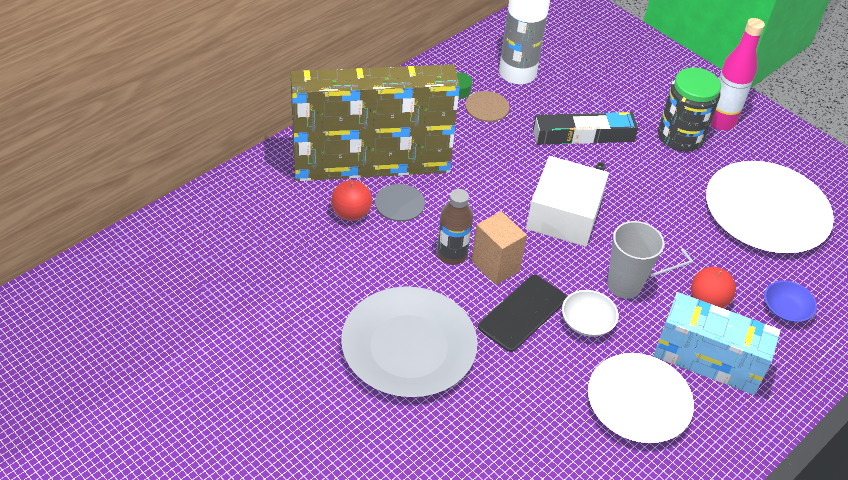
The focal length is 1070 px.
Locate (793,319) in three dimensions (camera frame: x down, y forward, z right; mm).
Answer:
(130, 1759, 605)

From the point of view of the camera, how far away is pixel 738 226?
6.195 ft

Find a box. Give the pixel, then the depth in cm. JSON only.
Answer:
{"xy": [717, 343], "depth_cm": 161.5}

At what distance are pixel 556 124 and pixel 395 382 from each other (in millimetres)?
636

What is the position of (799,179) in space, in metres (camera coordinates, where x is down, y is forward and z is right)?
(-0.111, 1.963, 0.687)

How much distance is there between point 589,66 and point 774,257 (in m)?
0.56

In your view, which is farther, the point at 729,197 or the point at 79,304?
the point at 729,197

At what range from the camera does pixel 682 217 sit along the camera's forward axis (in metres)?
1.91

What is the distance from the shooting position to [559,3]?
2.31 meters

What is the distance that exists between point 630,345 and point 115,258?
0.85 meters

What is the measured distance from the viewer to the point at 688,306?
1.65m

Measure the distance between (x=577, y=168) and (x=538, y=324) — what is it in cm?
31.2

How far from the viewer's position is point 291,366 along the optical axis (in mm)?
1642

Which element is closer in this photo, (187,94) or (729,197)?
(187,94)

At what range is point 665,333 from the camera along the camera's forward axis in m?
1.65

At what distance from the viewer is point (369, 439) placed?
1.57 metres

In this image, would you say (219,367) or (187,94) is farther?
(187,94)

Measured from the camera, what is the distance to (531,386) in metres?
1.65
